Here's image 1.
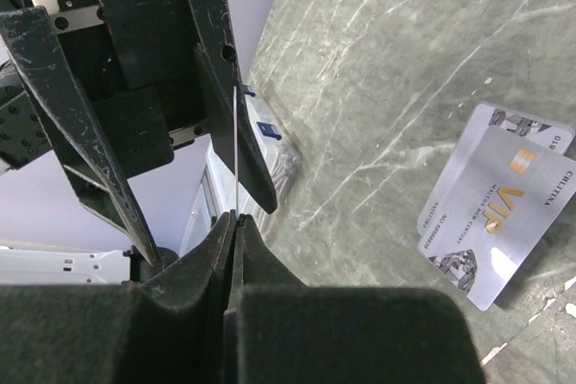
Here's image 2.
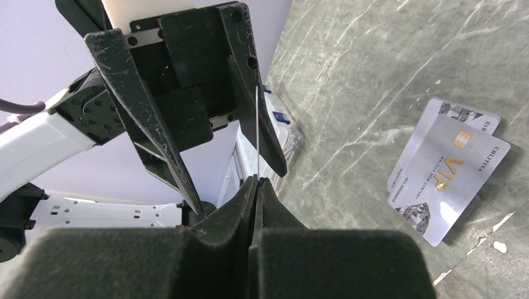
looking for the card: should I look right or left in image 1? Right
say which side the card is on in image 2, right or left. Right
